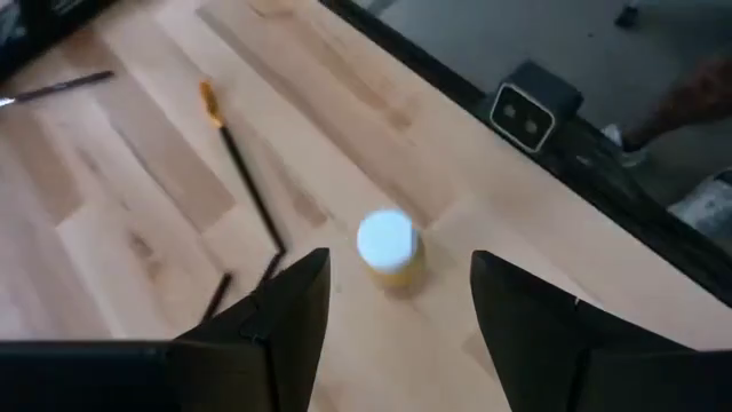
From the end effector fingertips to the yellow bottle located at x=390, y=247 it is 6.1 cm.
